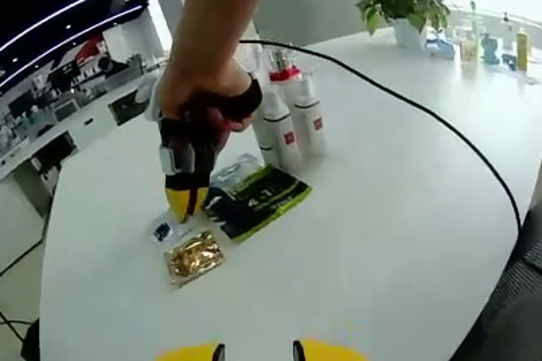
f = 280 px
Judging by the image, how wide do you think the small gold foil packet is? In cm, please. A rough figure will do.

6 centimetres

